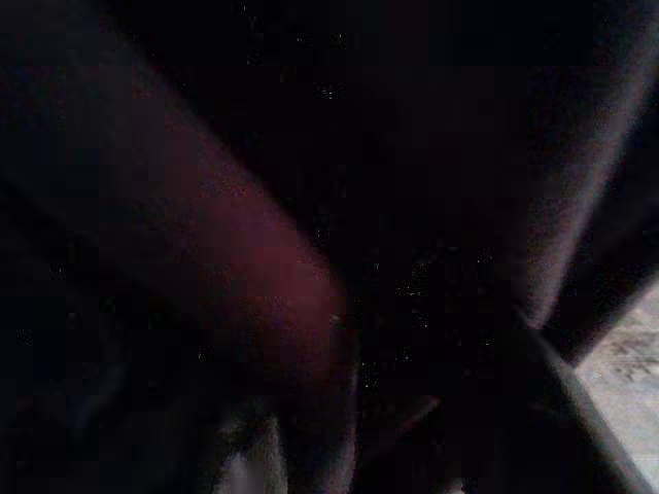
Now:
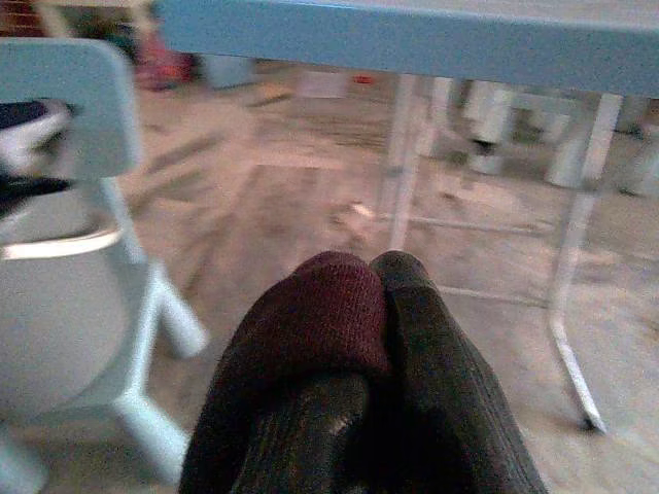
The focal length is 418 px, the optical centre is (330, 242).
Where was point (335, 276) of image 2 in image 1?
on the gripper
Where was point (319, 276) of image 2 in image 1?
on the gripper
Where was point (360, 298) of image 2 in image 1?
on the gripper
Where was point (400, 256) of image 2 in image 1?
on the gripper
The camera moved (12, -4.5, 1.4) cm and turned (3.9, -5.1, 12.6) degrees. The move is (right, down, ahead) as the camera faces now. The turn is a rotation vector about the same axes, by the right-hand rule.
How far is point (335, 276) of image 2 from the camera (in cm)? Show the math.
Same point in image 1: it moves with the camera, so can't triangulate
Depth ≈ 6.9 cm
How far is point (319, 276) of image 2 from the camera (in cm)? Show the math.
Same point in image 1: it moves with the camera, so can't triangulate
Depth ≈ 6.9 cm
